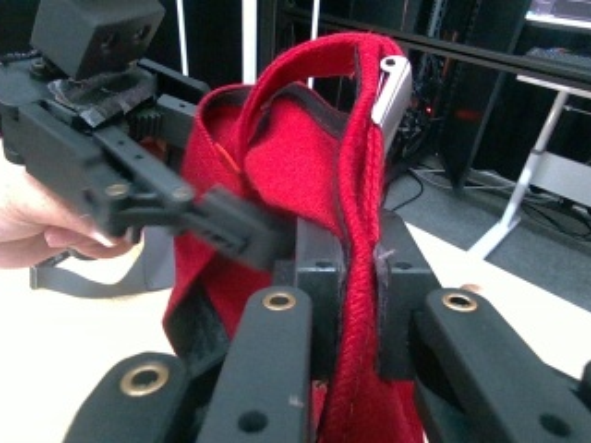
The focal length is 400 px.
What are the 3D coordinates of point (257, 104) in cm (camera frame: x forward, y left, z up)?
(13.6, 1.3, 4.0)

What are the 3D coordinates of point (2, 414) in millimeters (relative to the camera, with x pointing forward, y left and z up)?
(365, 262, -173)

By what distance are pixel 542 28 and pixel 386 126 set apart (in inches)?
67.55

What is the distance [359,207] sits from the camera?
3.55 inches

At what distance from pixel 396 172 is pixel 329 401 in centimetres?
213.9

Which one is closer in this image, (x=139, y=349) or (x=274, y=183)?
(x=274, y=183)

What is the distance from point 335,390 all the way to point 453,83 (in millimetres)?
2255

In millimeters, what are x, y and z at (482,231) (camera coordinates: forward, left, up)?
(1797, -852, -46)

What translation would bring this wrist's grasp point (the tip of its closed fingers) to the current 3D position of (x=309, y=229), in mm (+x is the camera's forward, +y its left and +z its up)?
(-18, 8, 4)

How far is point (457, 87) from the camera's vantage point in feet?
6.506

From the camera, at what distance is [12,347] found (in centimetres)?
42.1

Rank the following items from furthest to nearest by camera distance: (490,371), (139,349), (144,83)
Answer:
(139,349)
(144,83)
(490,371)

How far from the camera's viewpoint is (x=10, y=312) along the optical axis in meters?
0.457

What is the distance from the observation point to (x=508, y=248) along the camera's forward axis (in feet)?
5.575

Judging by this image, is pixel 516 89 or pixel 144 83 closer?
pixel 144 83

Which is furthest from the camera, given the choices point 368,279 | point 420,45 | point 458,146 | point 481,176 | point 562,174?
point 481,176

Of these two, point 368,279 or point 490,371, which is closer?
point 490,371

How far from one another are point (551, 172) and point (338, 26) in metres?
1.030

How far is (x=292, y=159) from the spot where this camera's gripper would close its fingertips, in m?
0.028

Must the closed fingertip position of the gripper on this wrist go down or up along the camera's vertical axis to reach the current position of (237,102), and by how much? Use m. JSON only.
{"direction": "up", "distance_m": 0.061}

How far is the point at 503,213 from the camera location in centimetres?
194.2

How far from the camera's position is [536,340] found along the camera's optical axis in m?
0.484

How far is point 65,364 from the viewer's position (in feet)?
1.344

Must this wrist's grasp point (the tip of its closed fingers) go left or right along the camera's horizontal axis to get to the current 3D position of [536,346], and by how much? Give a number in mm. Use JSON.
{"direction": "right", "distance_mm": 281}

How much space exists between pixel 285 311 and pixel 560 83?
120.3cm

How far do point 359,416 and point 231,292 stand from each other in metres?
0.075

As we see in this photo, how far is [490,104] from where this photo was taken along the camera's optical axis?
5.079 ft
